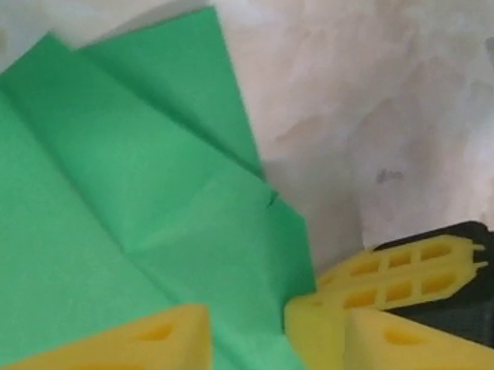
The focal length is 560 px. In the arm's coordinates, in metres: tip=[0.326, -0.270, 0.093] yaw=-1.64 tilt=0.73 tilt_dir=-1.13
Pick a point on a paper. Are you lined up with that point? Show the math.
Paper: pixel (68, 211)
Where the gripper would land if lowered straight down: (101, 223)
Error right in the picture: about -0.009 m
Error up in the picture: about 0.005 m
Picture right, in the arm's axes = (cos(yaw), sin(yaw)) = (cos(-1.64), sin(-1.64)) = (-0.069, -0.998)
Picture up, in the arm's axes = (-sin(yaw), cos(yaw)) = (0.998, -0.069)
Move = error right * picture right + error up * picture up = -0.009 * (-0.069, -0.998) + 0.005 * (0.998, -0.069) = (0.006, 0.009) m
Goal = tip + move = (0.326, -0.270) + (0.006, 0.009) = (0.332, -0.261) m
Length of the move = sqrt(0.006^2 + 0.009^2) = 0.011 m
Lined up (within 0.02 m)? 0.011 < 0.02, so yes
